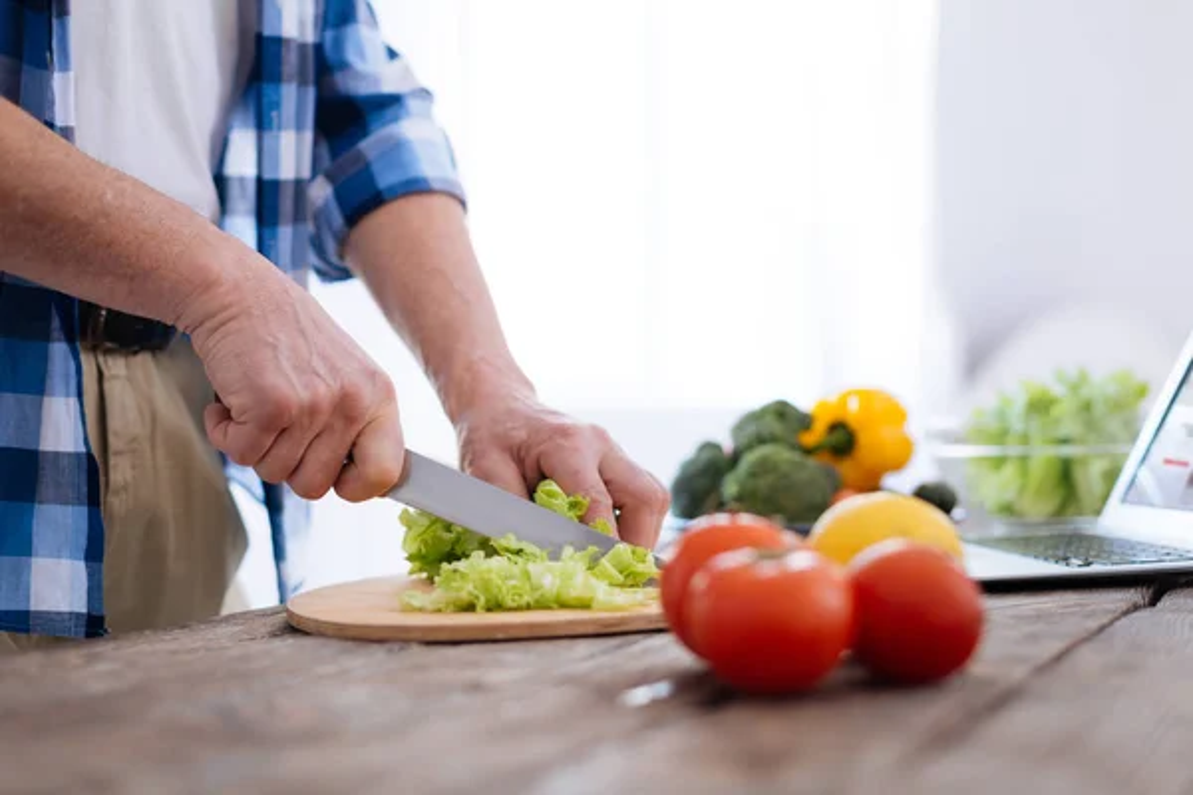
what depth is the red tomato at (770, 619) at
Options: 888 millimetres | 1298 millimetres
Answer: 888 millimetres
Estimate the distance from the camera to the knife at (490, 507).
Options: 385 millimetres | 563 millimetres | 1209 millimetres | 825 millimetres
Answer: 1209 millimetres
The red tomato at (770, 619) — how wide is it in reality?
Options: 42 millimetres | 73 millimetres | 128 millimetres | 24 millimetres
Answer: 73 millimetres
